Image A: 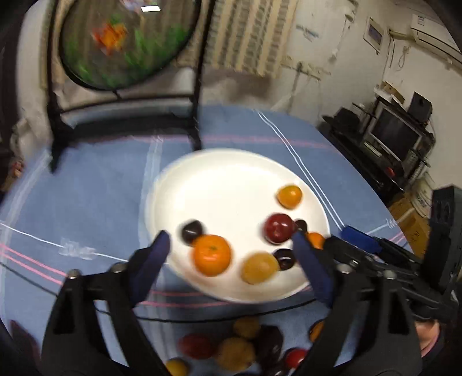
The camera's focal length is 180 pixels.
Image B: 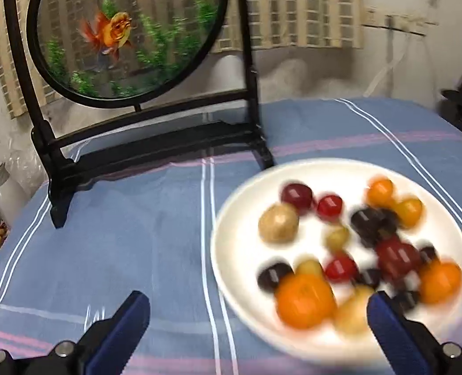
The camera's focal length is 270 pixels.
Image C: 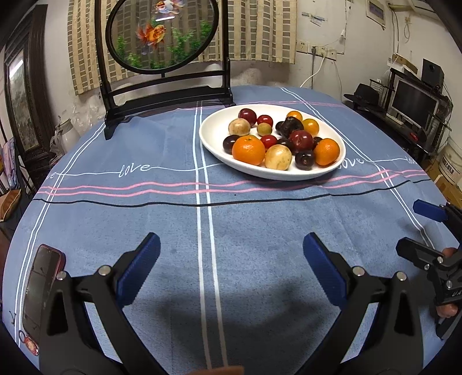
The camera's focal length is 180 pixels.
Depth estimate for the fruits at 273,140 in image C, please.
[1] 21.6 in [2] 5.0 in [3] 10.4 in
3
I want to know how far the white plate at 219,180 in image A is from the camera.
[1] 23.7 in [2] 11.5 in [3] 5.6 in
2
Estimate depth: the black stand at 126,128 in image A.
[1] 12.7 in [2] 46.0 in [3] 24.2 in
1
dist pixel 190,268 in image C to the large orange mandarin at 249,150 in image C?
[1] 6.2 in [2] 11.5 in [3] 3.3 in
1
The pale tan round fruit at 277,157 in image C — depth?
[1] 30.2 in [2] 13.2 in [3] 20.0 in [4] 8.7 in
4
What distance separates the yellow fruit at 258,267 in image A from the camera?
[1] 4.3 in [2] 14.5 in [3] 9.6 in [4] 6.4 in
4
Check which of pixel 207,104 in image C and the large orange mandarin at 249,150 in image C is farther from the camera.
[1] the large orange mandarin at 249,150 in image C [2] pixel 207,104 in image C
2
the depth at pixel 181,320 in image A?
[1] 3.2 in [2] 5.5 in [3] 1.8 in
2
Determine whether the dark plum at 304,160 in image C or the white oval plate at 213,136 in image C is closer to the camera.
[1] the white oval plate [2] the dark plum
2
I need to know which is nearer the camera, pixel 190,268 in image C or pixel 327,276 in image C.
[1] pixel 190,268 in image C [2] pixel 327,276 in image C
2
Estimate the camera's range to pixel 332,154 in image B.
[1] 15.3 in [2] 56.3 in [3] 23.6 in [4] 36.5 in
1
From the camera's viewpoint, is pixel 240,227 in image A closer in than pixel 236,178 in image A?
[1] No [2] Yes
2
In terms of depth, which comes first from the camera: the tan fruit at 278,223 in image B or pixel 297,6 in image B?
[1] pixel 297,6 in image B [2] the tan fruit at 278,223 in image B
2
